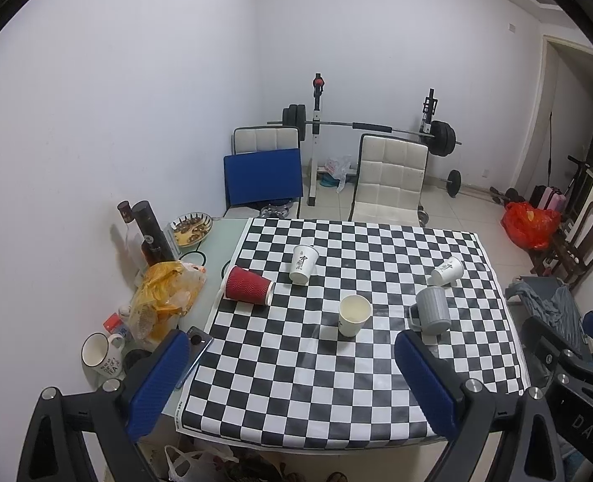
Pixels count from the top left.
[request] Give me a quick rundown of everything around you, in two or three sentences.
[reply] In front of me is a table with a checkered cloth holding a red cup, some white cups and a grey mug, while bottles, a plastic bag and a white mug crowd its left side. Behind the table are two pale padded chairs, one with a blue panel resting against it, and a barbell on stands. A red bag sits on the tiled floor to the right, near a doorway.
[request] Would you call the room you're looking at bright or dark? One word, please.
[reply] Bright
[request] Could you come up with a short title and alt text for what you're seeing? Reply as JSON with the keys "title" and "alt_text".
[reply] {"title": "Cups on a Checkered Table", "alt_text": "Several cups and a grey mug on a black-and-white checkered cloth, with two chairs and a barbell behind the table."}
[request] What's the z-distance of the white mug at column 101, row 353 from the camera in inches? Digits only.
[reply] 17.8
